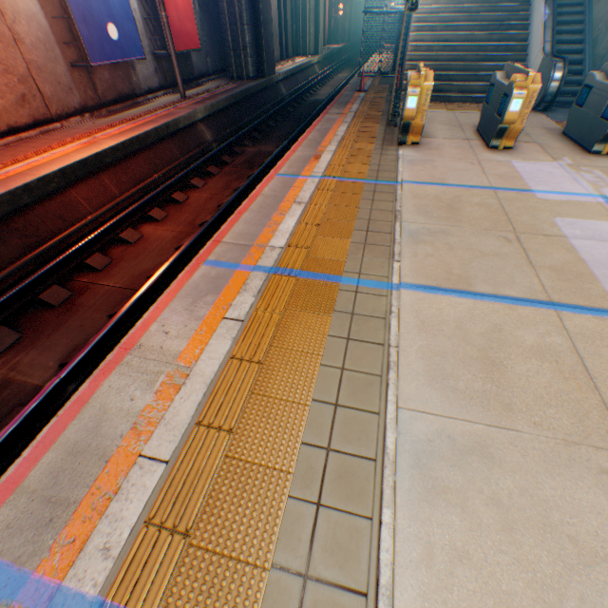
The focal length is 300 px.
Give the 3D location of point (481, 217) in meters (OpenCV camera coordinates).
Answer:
(2.63, -1.29, 4.52)

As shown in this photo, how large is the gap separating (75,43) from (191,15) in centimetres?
611

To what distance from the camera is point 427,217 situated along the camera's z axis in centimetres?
455

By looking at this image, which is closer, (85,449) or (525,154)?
(85,449)

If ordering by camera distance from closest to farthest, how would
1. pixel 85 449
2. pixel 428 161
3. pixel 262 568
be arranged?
1. pixel 262 568
2. pixel 85 449
3. pixel 428 161

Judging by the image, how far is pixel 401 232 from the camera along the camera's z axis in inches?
167

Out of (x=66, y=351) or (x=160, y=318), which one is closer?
(x=160, y=318)

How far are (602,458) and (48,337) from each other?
641cm

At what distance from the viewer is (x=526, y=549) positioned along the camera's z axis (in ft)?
5.54

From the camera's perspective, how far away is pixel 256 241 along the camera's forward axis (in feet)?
13.7

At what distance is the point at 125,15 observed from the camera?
32.1 ft

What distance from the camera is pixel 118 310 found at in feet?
15.8

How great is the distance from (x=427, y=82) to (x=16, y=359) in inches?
343

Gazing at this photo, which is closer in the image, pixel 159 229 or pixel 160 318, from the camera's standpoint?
pixel 160 318

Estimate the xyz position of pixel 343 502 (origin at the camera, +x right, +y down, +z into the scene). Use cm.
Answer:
(25, 123, 189)

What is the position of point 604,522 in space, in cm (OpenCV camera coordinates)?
(175, 128, 177)

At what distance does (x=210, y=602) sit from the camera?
1570 millimetres

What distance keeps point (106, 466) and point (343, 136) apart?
8.34 meters

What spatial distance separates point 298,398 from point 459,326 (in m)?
1.70

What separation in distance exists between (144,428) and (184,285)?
170 cm

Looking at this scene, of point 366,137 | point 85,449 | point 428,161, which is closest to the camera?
point 85,449

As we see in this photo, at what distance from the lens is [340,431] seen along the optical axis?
2.22m

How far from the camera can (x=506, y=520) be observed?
1790 mm
